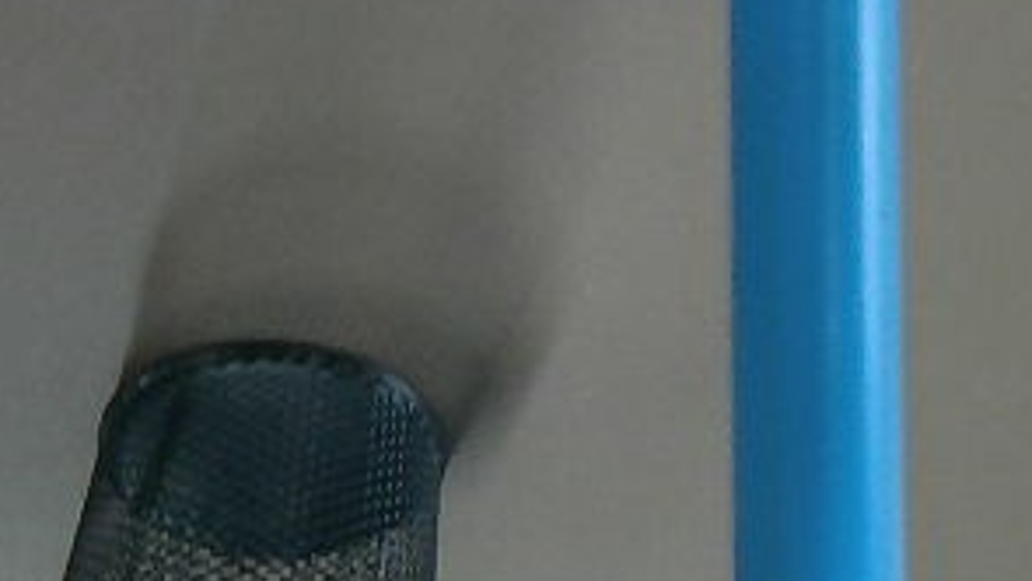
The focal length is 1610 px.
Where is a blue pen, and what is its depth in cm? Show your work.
Pixel: (813, 337)
Opposite edges: (733, 349), (901, 347)
Apparent span = sqrt((901 - 733)**2 + (349 - 347)**2) = 168 px
Real span ~ 1.4 cm
Distance = focal length * real span / apparent span = 1610 * 1.4 / 168 = 13.4 cm
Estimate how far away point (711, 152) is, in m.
0.351
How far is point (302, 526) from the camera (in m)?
0.352
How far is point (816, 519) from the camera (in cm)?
12.7
